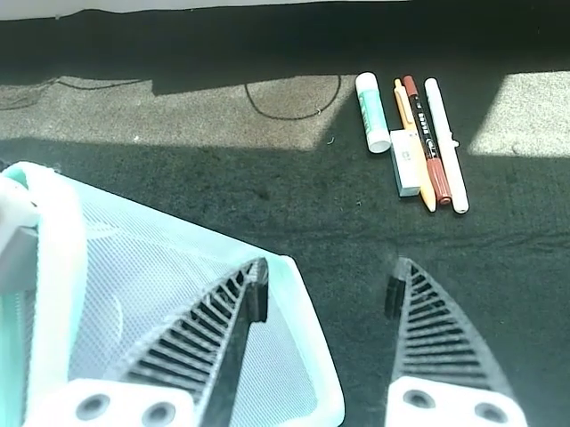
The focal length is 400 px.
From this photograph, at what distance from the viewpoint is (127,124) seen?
1.407ft

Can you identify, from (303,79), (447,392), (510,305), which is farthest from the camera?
(303,79)

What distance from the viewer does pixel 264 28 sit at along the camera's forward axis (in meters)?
0.46

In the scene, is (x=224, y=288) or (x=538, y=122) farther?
(x=538, y=122)

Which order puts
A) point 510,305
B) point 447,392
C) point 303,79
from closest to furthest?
point 447,392 < point 510,305 < point 303,79

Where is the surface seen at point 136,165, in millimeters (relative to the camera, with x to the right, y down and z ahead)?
(-142, -41, 402)

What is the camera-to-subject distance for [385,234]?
13.18 inches

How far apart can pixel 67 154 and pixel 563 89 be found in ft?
1.59

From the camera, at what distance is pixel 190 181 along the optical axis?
0.38 meters

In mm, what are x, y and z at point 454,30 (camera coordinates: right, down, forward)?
(181, -183, 420)

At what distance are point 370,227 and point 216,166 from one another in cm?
15.5

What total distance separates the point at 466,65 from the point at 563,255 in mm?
201

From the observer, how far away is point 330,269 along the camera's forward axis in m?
0.33

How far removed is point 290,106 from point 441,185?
0.543ft

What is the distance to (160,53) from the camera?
0.47 meters

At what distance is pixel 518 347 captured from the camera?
283 mm

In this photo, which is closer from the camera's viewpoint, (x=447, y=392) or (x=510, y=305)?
(x=447, y=392)

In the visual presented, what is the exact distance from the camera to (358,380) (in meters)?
0.29

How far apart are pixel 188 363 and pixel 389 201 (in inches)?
11.13

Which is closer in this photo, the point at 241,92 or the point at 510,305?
the point at 510,305

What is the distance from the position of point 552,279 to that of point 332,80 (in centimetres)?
26.2

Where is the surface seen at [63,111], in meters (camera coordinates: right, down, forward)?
(-0.240, -0.106, 0.451)

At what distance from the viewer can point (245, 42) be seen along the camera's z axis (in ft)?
1.50
